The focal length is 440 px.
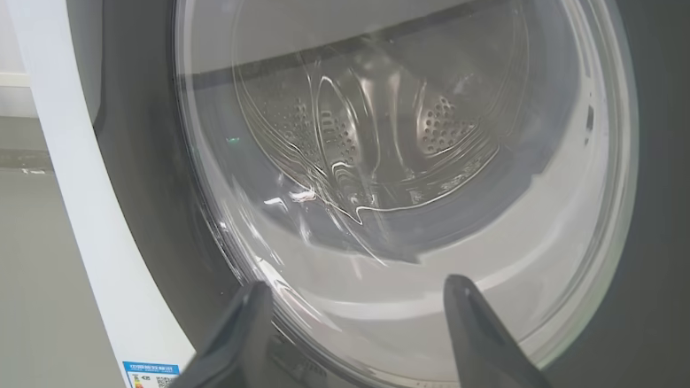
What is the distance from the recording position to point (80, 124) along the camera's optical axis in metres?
0.38

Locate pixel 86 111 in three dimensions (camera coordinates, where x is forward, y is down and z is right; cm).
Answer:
(37.7, -6.8, -21.4)

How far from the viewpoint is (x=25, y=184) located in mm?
1082

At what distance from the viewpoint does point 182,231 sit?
1.269 feet

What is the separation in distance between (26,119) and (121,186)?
1.12 meters

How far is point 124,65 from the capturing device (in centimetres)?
33.6

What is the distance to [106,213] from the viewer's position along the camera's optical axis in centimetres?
42.7

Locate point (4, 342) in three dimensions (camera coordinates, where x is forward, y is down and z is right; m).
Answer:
(0.674, 0.226, -0.516)

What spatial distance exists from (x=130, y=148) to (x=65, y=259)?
63.5 centimetres

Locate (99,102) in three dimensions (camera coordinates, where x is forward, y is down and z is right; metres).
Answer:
(0.347, -0.070, -0.187)

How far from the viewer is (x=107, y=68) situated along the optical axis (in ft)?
1.10

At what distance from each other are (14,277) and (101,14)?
0.71m

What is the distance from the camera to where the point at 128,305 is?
475 millimetres

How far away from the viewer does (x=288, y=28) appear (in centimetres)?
37.0

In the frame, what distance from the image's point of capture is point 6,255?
860mm

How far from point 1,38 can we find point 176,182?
39.67 inches
